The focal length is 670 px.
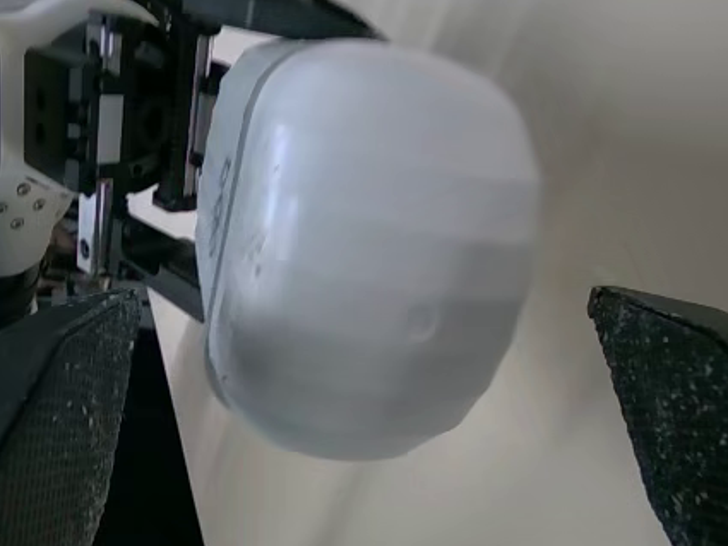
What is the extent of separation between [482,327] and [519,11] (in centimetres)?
14.9

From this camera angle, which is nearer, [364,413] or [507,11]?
[364,413]

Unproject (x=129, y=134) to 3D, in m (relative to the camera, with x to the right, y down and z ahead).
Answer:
(-0.063, -0.037, 0.175)

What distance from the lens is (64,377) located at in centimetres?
6.9

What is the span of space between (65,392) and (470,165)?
2.17 inches

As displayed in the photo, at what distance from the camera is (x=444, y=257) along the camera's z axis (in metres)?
0.09

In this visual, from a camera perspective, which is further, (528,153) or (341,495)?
(341,495)

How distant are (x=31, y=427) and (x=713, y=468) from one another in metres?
0.07

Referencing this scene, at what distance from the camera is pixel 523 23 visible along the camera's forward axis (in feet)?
0.68

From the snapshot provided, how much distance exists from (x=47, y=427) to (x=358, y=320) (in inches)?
1.58

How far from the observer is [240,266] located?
9.4 cm

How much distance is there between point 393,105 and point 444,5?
0.17 meters

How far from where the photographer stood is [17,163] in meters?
0.17

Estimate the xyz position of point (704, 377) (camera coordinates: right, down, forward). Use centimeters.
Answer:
(3.7, 1.1, 7.7)

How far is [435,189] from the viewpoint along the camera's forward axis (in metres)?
0.08

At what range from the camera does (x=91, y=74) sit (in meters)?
0.16

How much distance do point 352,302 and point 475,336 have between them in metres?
0.02

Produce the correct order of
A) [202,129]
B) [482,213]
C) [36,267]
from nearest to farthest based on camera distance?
[482,213] < [202,129] < [36,267]

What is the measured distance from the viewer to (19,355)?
2.65 inches

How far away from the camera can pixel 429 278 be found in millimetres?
85

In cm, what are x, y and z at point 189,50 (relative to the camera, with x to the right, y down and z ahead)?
(-4.8, -6.1, 17.8)

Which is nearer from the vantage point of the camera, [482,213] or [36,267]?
[482,213]

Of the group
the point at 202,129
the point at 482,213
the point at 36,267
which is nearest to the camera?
the point at 482,213
